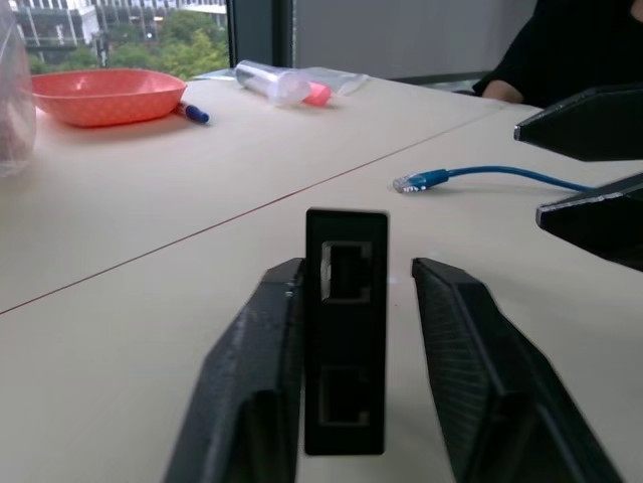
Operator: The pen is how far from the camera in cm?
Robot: ~45.3 cm
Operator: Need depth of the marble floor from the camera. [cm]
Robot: No marble floor visible
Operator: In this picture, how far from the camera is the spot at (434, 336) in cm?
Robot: ~8.2 cm
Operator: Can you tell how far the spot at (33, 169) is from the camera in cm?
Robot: ~31.5 cm
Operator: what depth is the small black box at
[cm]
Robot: ~9.2 cm
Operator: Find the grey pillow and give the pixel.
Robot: No grey pillow in view
